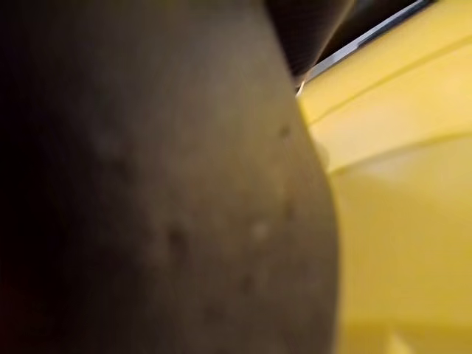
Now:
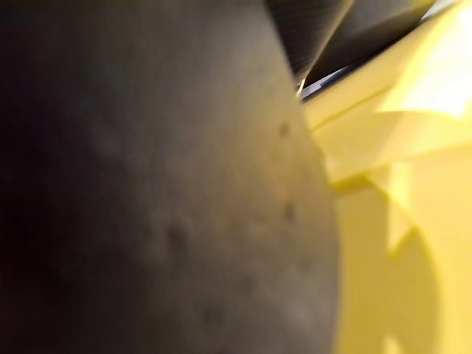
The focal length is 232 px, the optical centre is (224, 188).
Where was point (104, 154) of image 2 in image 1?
on the gripper
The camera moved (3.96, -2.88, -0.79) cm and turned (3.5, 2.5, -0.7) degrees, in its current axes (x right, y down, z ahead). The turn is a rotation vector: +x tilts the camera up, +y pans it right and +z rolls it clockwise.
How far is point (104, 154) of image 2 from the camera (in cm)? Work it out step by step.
Match in image 1: it moves with the camera, so can't triangulate
Depth ≈ 4.4 cm
